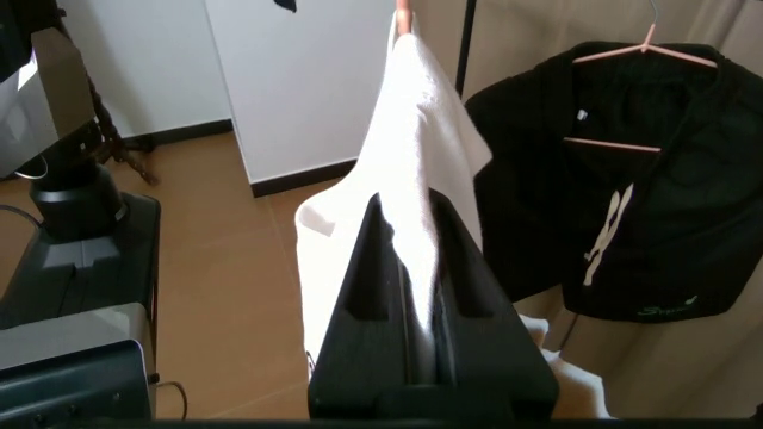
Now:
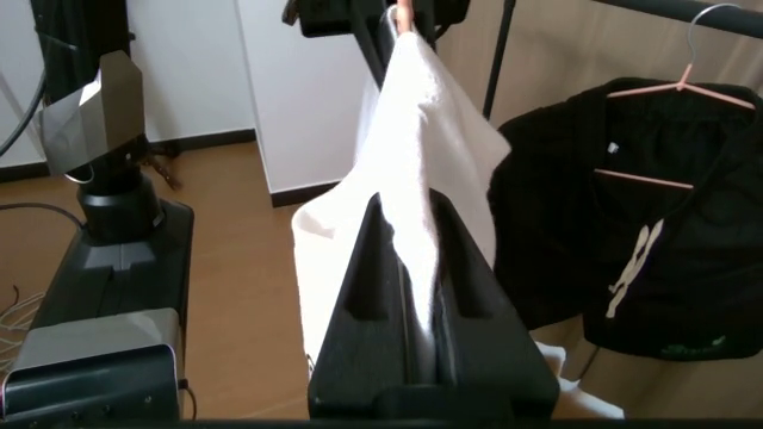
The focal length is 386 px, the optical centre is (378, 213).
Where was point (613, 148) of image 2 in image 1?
[582, 115]
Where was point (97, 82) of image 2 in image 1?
[32, 63]
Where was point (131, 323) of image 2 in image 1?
[96, 320]
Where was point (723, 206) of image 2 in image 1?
[690, 167]
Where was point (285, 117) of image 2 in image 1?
[260, 105]
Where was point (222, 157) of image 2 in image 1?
[199, 150]
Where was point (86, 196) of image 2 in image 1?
[39, 192]
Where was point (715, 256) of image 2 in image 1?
[685, 218]
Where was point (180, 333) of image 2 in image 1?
[149, 327]
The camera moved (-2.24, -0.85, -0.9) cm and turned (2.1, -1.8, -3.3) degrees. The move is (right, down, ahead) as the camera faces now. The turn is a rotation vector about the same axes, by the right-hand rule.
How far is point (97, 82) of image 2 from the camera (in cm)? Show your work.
Match in image 1: (32, 63)
Lens distortion: small
Without the rotation = (32, 63) rotated by (-2.1, 1.8, 3.3) degrees = (66, 64)
Shift in x = 66 - 97 = -31 px
Pixels from centre = 66 - 378 = -312 px
Depth = (focal length * move right - pixels from centre * move ahead) / shift = (386 * (-2.24) - (-312) * (-0.9)) / (-31) = (-864.64 - 280.8) / (-31) = -1145.44 / (-31) = 36.9 cm
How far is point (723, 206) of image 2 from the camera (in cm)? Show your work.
Match in image 1: (690, 167)
Lens distortion: small
Without the rotation = (690, 167) rotated by (-2.1, 1.8, 3.3) degrees = (711, 199)
Shift in x = 711 - 723 = -12 px
Pixels from centre = 711 - 378 = 333 px
Depth = (focal length * move right - pixels from centre * move ahead) / shift = (386 * (-2.24) - 333 * (-0.9)) / (-12) = (-864.64 - (-299.7)) / (-12) = -564.94 / (-12) = 47.1 cm
